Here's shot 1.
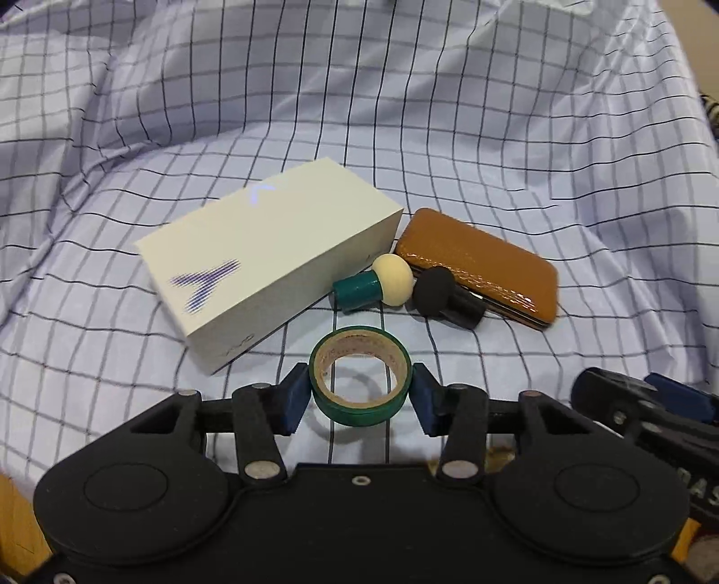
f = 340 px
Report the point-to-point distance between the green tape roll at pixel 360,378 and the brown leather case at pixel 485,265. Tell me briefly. Around 0.143 m, point to point.
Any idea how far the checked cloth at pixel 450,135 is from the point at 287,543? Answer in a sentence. I get 0.442 m.
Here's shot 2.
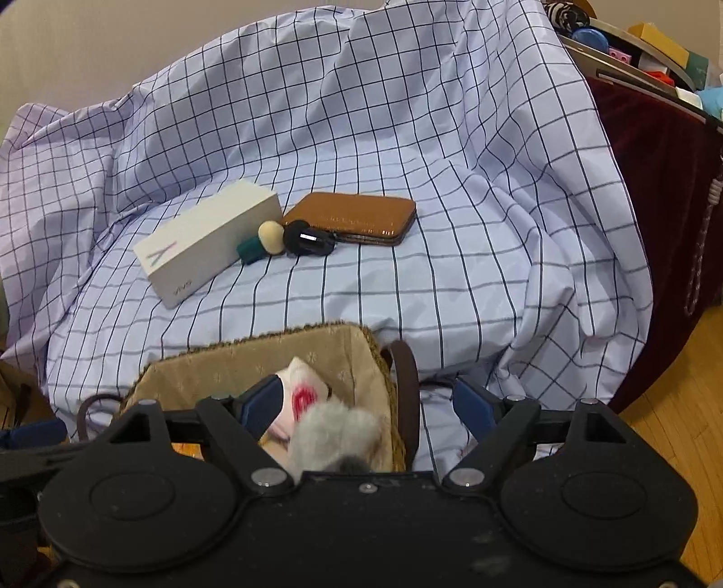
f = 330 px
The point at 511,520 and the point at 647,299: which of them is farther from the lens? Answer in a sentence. The point at 647,299 lies farther out.
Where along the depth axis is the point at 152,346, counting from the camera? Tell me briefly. Somewhere near 0.291 m.
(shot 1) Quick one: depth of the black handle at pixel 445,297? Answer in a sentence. It's roughly 0.234 m from the lens.
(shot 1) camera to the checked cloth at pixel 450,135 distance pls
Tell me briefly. 0.389 m, roughly.
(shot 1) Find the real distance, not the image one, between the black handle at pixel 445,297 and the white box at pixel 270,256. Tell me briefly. About 0.123 m apart.
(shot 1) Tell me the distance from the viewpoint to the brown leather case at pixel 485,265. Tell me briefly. Maybe 0.267 m.
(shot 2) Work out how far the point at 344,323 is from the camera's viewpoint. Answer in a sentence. It's 0.283 m away.
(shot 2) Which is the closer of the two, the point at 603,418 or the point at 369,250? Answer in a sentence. Pretty sure it's the point at 603,418.
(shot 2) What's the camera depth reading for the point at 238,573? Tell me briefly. Approximately 0.032 m.
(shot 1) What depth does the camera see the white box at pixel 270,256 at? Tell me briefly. Estimated at 0.196 m.
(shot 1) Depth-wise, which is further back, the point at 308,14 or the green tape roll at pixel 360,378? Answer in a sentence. The point at 308,14 sits farther back.
